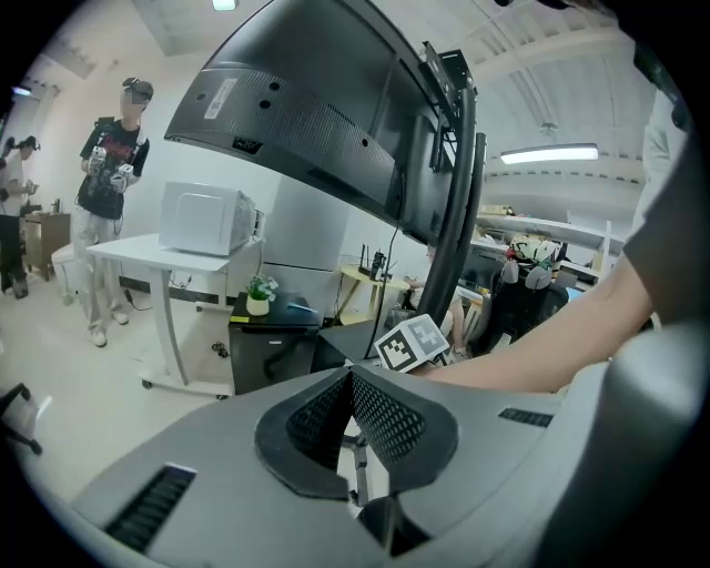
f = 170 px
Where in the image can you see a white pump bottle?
Not in the image.
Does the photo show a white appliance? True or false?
True.
